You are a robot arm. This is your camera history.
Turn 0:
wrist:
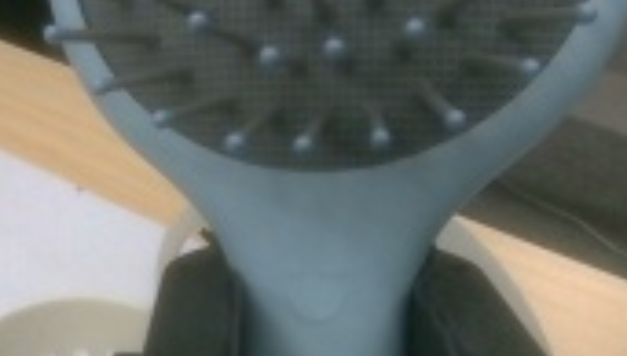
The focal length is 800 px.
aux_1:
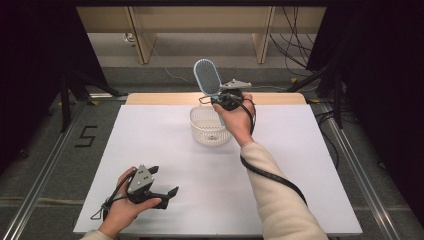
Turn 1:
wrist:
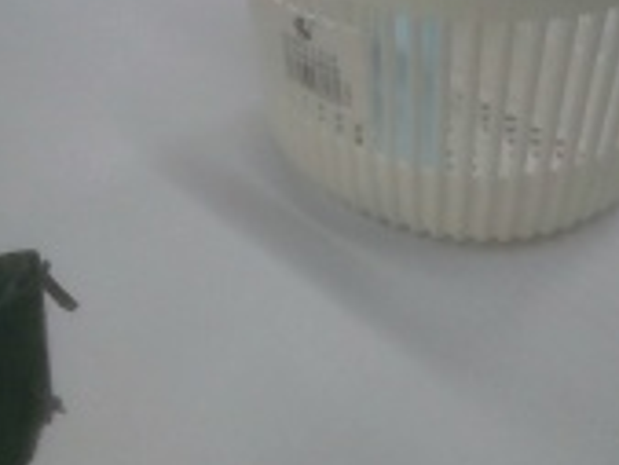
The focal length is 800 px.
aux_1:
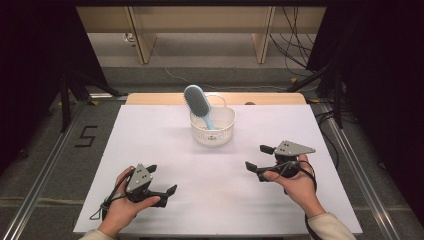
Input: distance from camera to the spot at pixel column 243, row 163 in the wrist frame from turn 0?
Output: Approximately 3.5 in
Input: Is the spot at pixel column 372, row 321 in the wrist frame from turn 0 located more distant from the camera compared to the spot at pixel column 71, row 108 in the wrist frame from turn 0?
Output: No
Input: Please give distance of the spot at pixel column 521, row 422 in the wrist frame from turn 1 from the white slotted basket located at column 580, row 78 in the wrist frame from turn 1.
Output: Approximately 3.8 in
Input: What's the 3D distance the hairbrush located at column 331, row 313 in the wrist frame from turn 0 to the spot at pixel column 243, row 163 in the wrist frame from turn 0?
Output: Approximately 0.8 in
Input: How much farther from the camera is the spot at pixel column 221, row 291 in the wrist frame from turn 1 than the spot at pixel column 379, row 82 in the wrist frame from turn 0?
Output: 6.8 in
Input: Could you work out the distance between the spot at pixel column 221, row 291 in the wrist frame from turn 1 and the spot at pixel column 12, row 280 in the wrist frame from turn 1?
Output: Approximately 6.9 in
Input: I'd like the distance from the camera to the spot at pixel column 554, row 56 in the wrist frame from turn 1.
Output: Approximately 8.6 in
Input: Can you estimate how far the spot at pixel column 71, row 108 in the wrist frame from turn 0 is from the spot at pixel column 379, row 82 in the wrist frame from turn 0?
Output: Approximately 15.3 in
